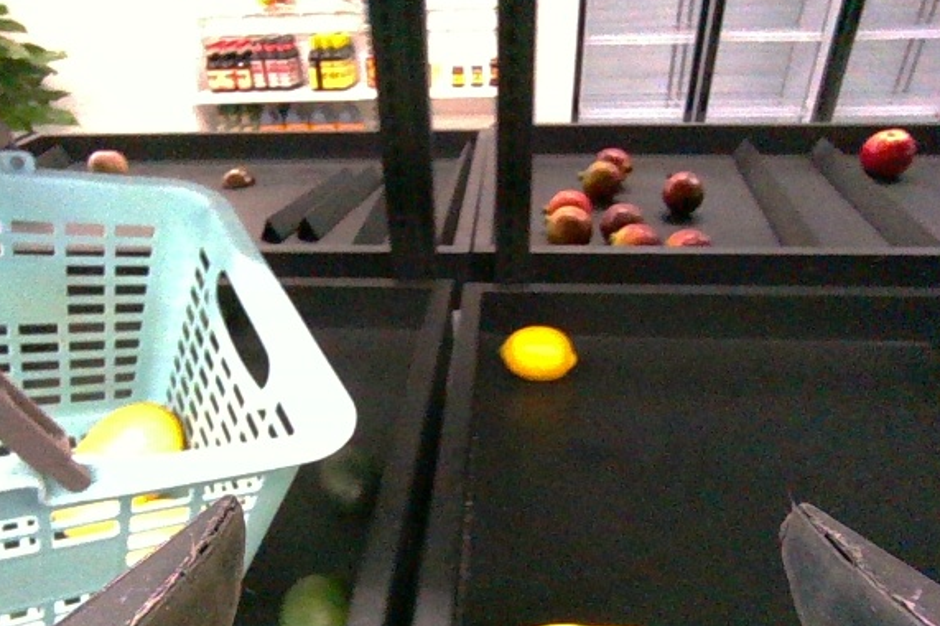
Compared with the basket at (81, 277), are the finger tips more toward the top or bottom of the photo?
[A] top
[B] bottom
B
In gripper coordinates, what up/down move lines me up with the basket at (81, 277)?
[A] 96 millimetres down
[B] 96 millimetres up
A
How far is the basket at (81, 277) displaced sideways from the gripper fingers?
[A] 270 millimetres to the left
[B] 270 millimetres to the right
A
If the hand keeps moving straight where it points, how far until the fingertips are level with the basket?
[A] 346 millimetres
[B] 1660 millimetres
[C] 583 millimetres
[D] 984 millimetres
A
